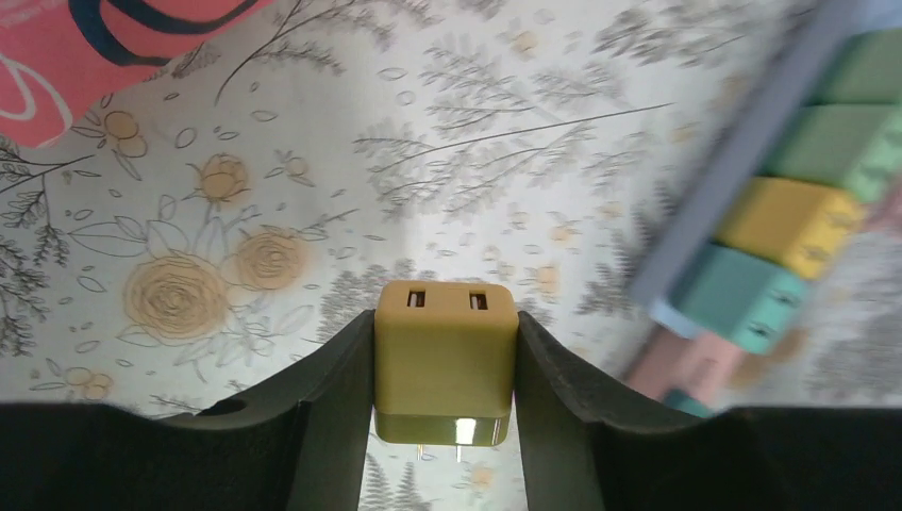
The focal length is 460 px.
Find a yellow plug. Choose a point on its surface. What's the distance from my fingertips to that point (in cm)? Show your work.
Where the fingertips would meet: at (446, 318), depth ≈ 14.9 cm
Yellow plug: at (446, 324), depth ≈ 12.4 cm
Forward = object depth - fingertip depth = 12.4 - 14.9 = -2.5 cm
Right of the fingertips ≈ 0.0 cm
Down from the fingertips ≈ -0.1 cm
Distance = sqrt(forward^2 + right^2 + down^2) = sqrt((-2.5)^2 + 0.0^2 + (-0.1)^2) = 2.5 cm
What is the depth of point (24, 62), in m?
0.12
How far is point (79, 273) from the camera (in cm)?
18.0
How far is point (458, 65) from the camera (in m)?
0.20
